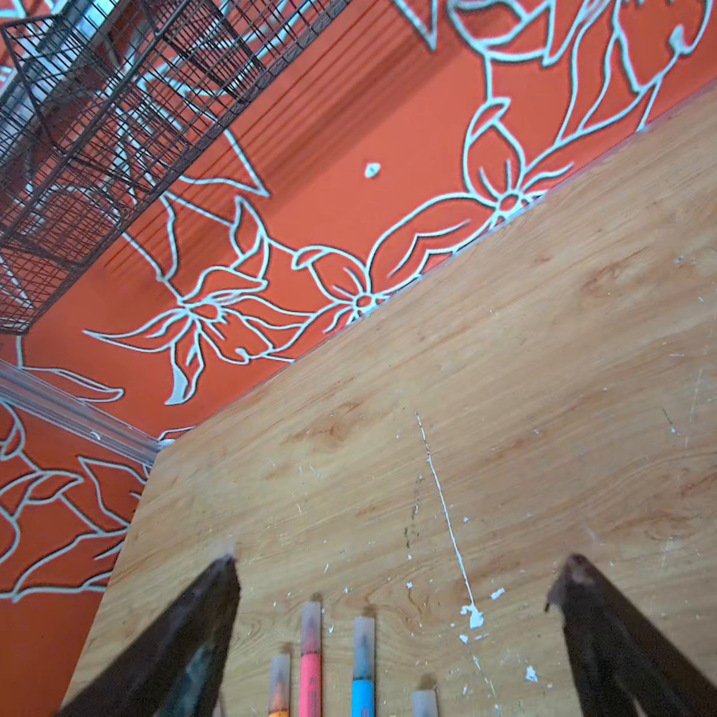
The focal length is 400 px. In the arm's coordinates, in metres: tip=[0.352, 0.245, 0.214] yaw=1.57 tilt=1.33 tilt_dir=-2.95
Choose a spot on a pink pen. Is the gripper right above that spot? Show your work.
Pink pen: pixel (310, 616)
Spot straight below the gripper: (637, 686)
Gap right in the picture: about -0.230 m
Gap up in the picture: about 0.063 m
Picture right, in the arm's axes = (cos(yaw), sin(yaw)) = (cos(1.57), sin(1.57)) = (0.001, 1.000)
Picture up, in the arm's axes = (-sin(yaw), cos(yaw)) = (-1.000, 0.001)
Move = gap right * picture right + gap up * picture up = -0.230 * (0.001, 1.000) + 0.063 * (-1.000, 0.001) = (-0.063, -0.230) m
New position = tip + move = (0.352, 0.245) + (-0.063, -0.230) = (0.289, 0.015) m
Distance to move = sqrt((-0.063)^2 + (-0.230)^2) = 0.238 m
Lined up (within 0.02 m)? 0.238 >= 0.02, so no
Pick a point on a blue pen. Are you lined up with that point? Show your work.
Blue pen: pixel (362, 625)
Spot straight below the gripper: (637, 686)
Gap right in the picture: about -0.173 m
Gap up in the picture: about 0.048 m
Picture right, in the arm's axes = (cos(yaw), sin(yaw)) = (cos(1.57), sin(1.57)) = (0.001, 1.000)
Picture up, in the arm's axes = (-sin(yaw), cos(yaw)) = (-1.000, 0.001)
Move = gap right * picture right + gap up * picture up = -0.173 * (0.001, 1.000) + 0.048 * (-1.000, 0.001) = (-0.048, -0.173) m
New position = tip + move = (0.352, 0.245) + (-0.048, -0.173) = (0.304, 0.072) m
Distance to move = sqrt((-0.048)^2 + (-0.173)^2) = 0.180 m
Lined up (within 0.02 m)? 0.180 >= 0.02, so no
